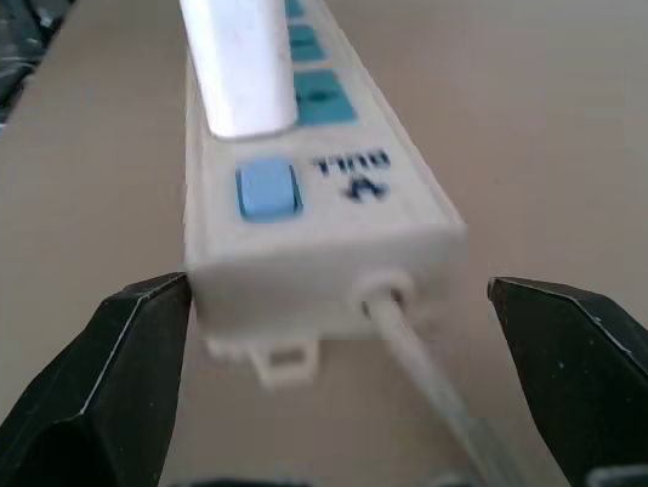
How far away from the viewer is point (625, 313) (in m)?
0.07

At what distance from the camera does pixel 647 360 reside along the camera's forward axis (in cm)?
6.5

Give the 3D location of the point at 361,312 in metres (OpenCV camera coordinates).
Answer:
(0.008, 0.015, 0.106)

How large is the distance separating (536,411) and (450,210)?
0.04 metres

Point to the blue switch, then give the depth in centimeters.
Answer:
[263, 190], 10.2 centimeters

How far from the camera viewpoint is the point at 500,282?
0.10 metres

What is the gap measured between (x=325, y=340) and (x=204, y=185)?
4.9 cm

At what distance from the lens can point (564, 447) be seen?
0.261 feet

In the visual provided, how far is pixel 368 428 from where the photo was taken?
10.3 cm

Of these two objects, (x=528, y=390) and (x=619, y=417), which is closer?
(x=619, y=417)

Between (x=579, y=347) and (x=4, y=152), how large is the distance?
20.5cm

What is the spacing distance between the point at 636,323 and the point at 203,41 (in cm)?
10.1

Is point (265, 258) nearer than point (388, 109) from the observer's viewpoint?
Yes

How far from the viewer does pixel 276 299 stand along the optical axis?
0.321 ft

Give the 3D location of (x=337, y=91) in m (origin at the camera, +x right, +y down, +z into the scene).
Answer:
(0.004, -0.045, 0.140)

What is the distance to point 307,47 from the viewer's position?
0.532 ft

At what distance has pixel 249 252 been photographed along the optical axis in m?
0.09

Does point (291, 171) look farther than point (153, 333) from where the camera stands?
Yes
